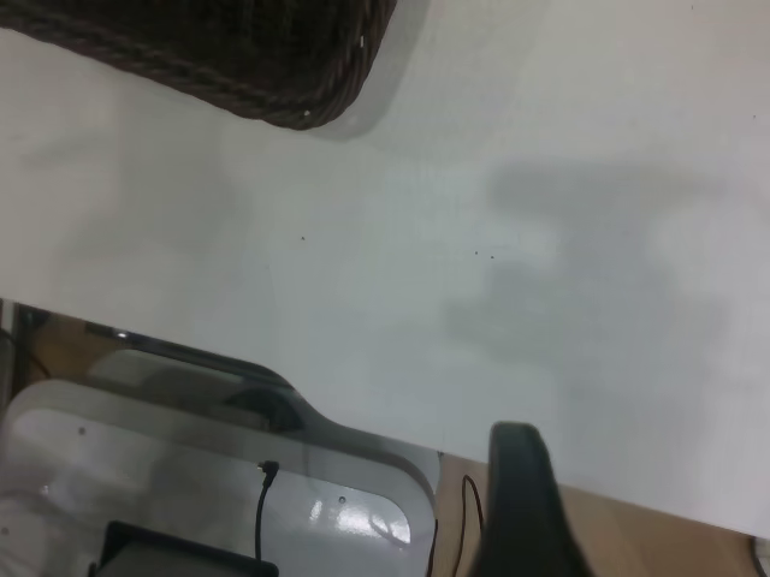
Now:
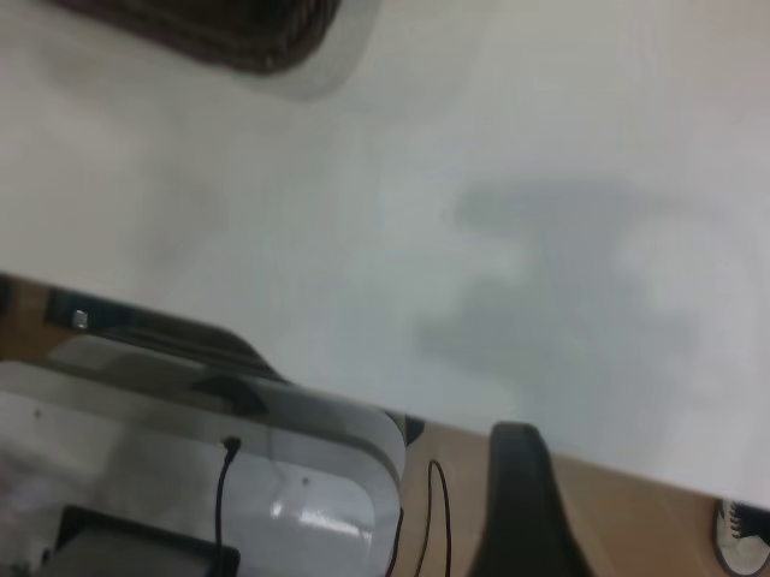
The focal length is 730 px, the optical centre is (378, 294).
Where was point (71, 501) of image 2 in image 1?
[115, 518]
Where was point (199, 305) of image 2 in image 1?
[238, 340]
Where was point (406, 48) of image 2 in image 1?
[438, 87]
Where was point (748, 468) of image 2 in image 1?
out of view
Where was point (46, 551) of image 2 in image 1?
[92, 565]
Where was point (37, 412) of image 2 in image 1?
[82, 430]
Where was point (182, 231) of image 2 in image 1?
[221, 268]
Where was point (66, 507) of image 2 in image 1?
[110, 523]
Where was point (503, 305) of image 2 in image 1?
[538, 340]
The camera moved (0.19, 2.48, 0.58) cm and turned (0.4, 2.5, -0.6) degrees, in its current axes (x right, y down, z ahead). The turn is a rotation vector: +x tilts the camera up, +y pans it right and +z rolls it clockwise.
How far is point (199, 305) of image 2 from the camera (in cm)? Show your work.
Same point in image 1: (238, 340)
Lens distortion: small
With the camera's turn undone = (238, 340) rotated by (-0.4, -2.5, 0.6) degrees = (204, 344)
Disparity in y = 344 - 305 = 39 px
Pixels from centre = 344 - 294 = 50 px
Depth = (focal length × move down - pixels from centre × move ahead) / disparity = (730 × 2.48 - 50 × 0.58) / 39 = (1810.4 - 29) / 39 = 1781.4 / 39 = 45.7 cm
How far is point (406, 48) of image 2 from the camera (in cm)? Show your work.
Same point in image 1: (438, 87)
Lens distortion: small
With the camera's turn undone = (438, 87) rotated by (-0.4, -2.5, 0.6) degrees = (408, 94)
Disparity in y = 94 - 48 = 46 px
Pixels from centre = 94 - 294 = -200 px
Depth = (focal length × move down - pixels from centre × move ahead) / disparity = (730 × 2.48 - (-200) × 0.58) / 46 = (1810.4 - (-116)) / 46 = 1926.4 / 46 = 41.9 cm
